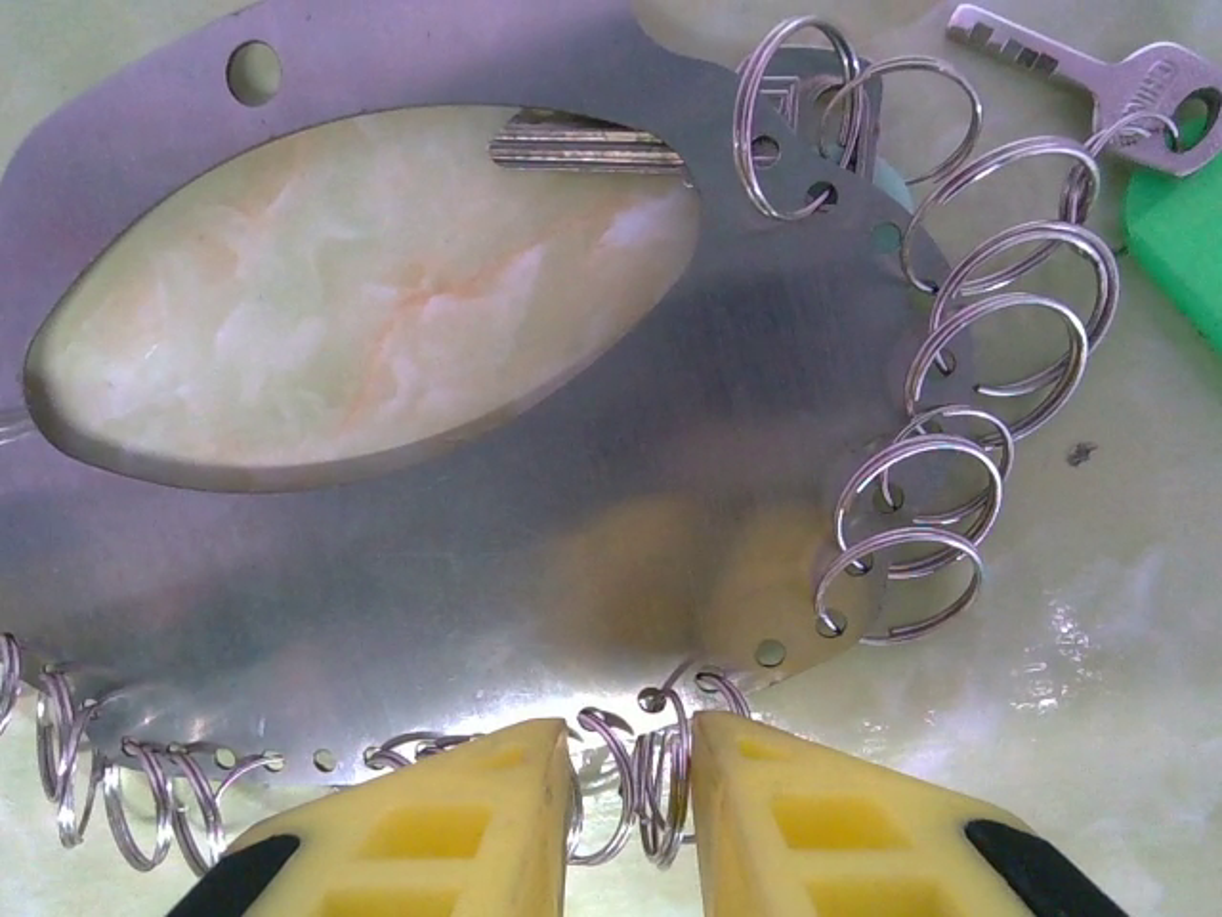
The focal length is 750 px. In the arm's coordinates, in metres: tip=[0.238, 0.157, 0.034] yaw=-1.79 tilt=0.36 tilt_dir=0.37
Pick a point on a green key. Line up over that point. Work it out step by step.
Green key: at (1188, 234)
Spot straight below the gripper: (658, 676)
Offset right in the image ≈ 0.069 m
Offset up in the image ≈ 0.063 m
Image right, in the arm's axes = (cos(yaw), sin(yaw)) = (cos(-1.79), sin(-1.79)) = (-0.217, -0.976)
Image up, in the arm's axes = (-sin(yaw), cos(yaw)) = (0.976, -0.217)
Move = offset right · image right + offset up · image up = 0.069 · (-0.217, -0.976) + 0.063 · (0.976, -0.217) = (0.047, -0.081) m
New position = tip + move = (0.238, 0.157) + (0.047, -0.081) = (0.285, 0.076) m
Length of the move = √(0.047² + (-0.081)²) = 0.094 m
Already lined up (within 0.02 m)? 0.094 ≥ 0.02, so no
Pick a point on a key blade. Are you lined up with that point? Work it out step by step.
Key blade: at (573, 144)
Spot straight below the gripper: (658, 676)
Offset right in the image ≈ -0.011 m
Offset up in the image ≈ 0.080 m
Image right, in the arm's axes = (cos(yaw), sin(yaw)) = (cos(-1.79), sin(-1.79)) = (-0.217, -0.976)
Image up, in the arm's axes = (-sin(yaw), cos(yaw)) = (0.976, -0.217)
Move = offset right · image right + offset up · image up = -0.011 · (-0.217, -0.976) + 0.080 · (0.976, -0.217) = (0.080, -0.007) m
New position = tip + move = (0.238, 0.157) + (0.080, -0.007) = (0.318, 0.150) m
Length of the move = √(0.080² + (-0.007)²) = 0.080 m
Lined up (within 0.02 m)? 0.080 ≥ 0.02, so no
